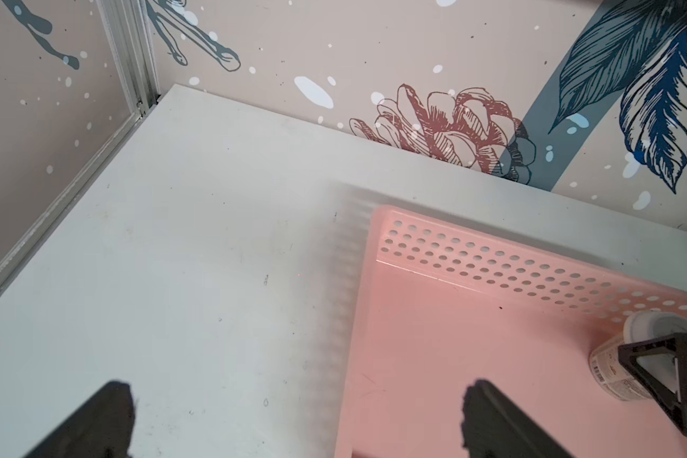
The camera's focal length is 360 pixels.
Sweeping sideways from the photo's centre, which direction gets you to the edge without ever passing the Chobani cup at (646, 325), left or right? Left
If I rotate the picture 90 degrees clockwise, is the gripper below or above the Chobani cup at (646, 325)? Above
On a centred gripper, which side is a bumper pad against the pink basket at (472, 305) least needed, left or right? Left
